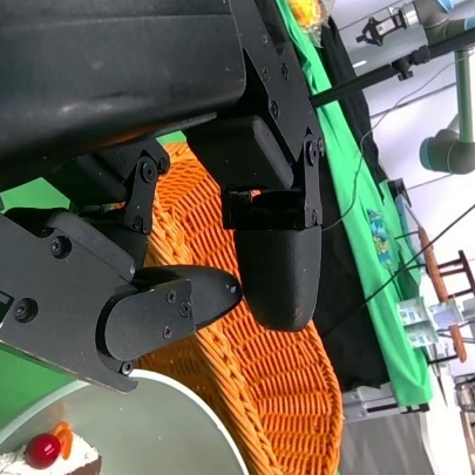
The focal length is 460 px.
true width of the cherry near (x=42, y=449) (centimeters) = 1.6
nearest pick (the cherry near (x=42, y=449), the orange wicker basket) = cherry
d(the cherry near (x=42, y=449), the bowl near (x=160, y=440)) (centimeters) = 6.2
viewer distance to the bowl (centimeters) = 25.9
